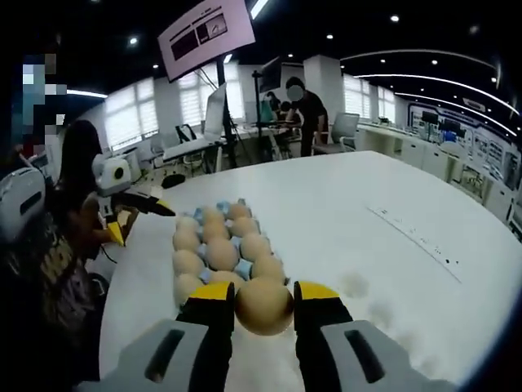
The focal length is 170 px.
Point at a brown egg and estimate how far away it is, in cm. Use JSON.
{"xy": [254, 245], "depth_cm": 22.1}
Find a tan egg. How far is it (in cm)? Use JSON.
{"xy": [263, 301], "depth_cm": 9.0}
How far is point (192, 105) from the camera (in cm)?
351.2
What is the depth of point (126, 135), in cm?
310.9
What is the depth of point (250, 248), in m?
0.22
